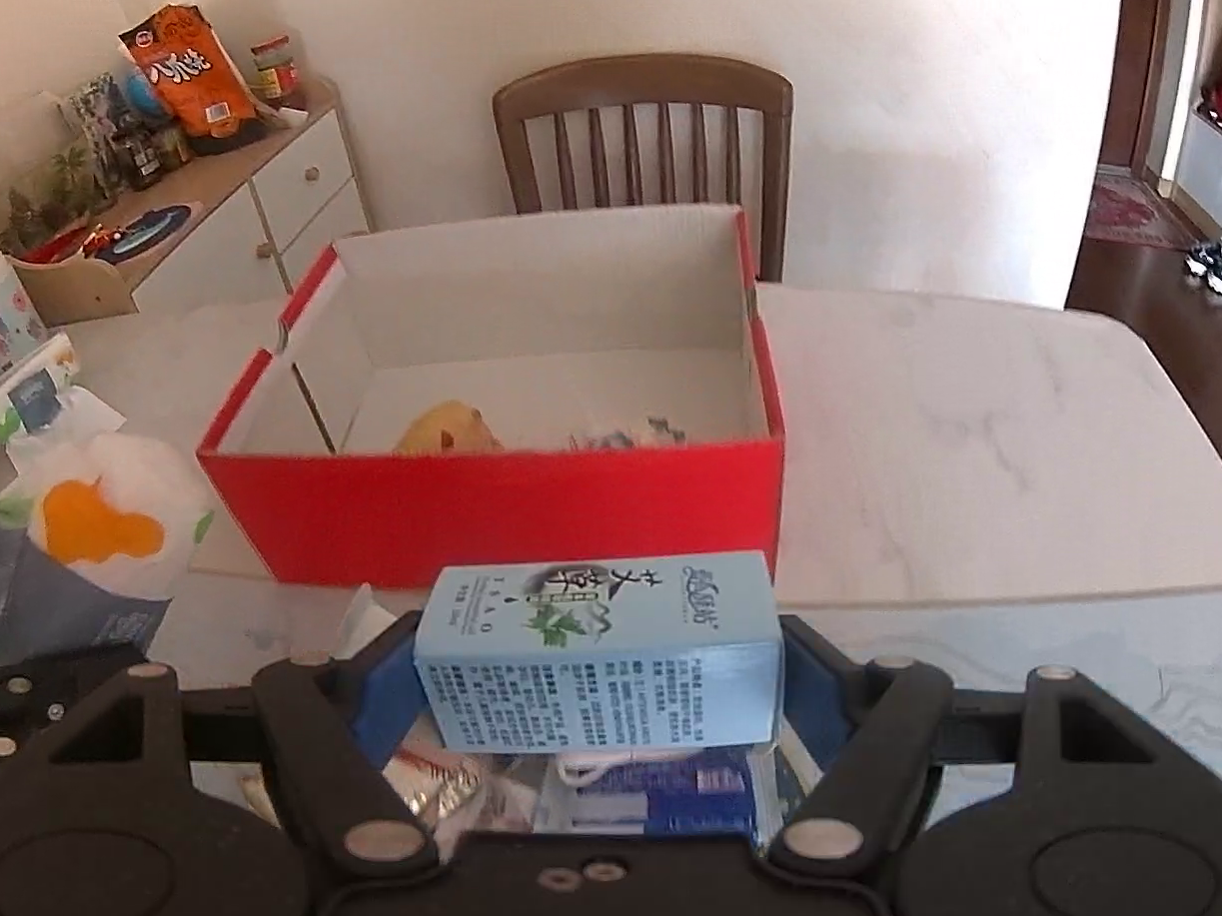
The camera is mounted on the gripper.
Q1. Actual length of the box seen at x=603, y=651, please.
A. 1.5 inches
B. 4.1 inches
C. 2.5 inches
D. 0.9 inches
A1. C

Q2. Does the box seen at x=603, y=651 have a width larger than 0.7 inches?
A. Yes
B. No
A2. A

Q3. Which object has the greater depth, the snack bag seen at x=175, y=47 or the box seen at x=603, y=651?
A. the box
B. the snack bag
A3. B

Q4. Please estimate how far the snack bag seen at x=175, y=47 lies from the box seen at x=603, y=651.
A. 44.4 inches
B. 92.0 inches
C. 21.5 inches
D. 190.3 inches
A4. A

